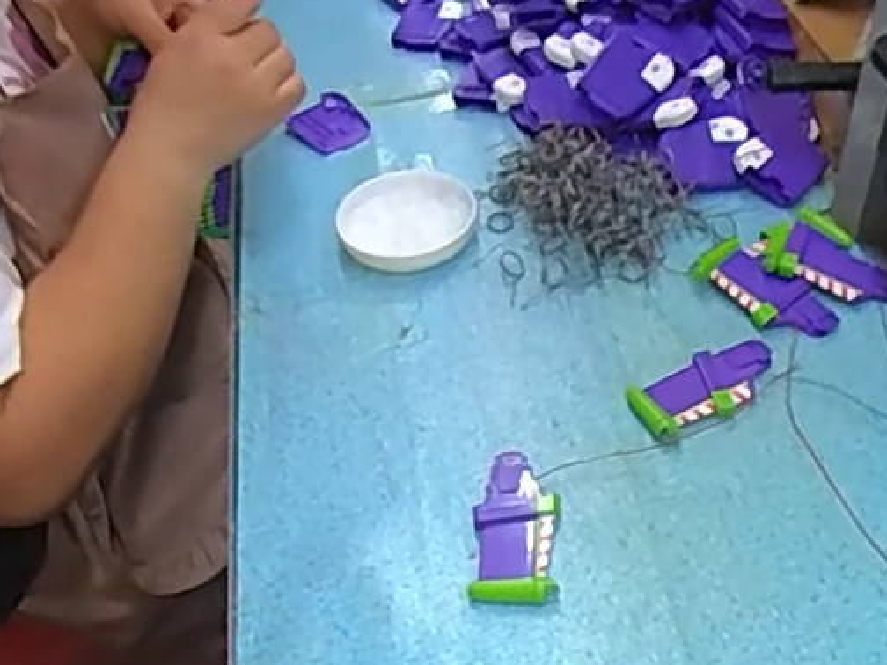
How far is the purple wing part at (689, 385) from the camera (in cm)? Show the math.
Endpoints: (638, 421), (772, 355)
True size ~ 8.5 cm
Apparent size = sqrt((772 - 638)**2 + (421 - 355)**2) = 149 px
Focal length ~ 990 px
Distance = focal length * true size / apparent size = 990 * 8.5 / 149 = 56.5 cm
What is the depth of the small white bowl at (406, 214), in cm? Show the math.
Endpoints: (335, 218), (477, 218)
True size ~ 9.7 cm
Apparent size = 477 - 335 = 142 px
Distance = focal length * true size / apparent size = 990 * 9.7 / 142 = 67.6 cm
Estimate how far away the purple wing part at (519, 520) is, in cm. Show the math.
Endpoints: (517, 451), (510, 605)
True size ~ 8.0 cm
Apparent size = sqrt((517 - 510)**2 + (605 - 451)**2) = 154 px
Distance = focal length * true size / apparent size = 990 * 8.0 / 154 = 51.4 cm
